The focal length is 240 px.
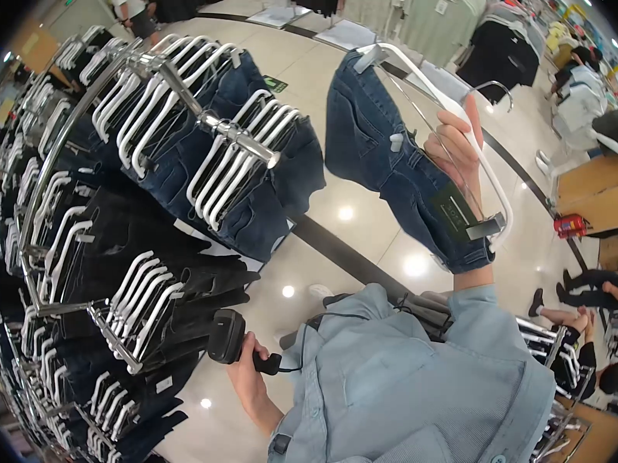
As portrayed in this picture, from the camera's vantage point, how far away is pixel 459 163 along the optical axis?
0.869 ft

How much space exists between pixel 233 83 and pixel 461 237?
22.99 inches

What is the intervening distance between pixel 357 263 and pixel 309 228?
1.309ft

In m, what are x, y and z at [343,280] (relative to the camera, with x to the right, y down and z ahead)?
(0.221, 0.320, 1.521)

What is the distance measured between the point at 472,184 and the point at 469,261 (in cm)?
11.7

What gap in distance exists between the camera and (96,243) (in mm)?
428

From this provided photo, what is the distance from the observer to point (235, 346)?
0.335 m

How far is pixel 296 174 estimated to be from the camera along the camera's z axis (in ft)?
2.583

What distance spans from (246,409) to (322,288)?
1.257 m

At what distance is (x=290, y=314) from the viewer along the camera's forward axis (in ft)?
5.277

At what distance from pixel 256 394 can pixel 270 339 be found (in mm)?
1256

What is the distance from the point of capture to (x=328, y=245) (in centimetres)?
156.5

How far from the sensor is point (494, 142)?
1.912 m

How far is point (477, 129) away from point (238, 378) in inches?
20.64

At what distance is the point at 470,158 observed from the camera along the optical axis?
0.247 m

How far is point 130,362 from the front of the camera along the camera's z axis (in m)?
0.368

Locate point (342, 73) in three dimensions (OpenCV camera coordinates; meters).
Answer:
(0.055, -0.276, 0.345)

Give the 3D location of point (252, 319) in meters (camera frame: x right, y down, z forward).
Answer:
(-0.419, 0.646, 1.636)
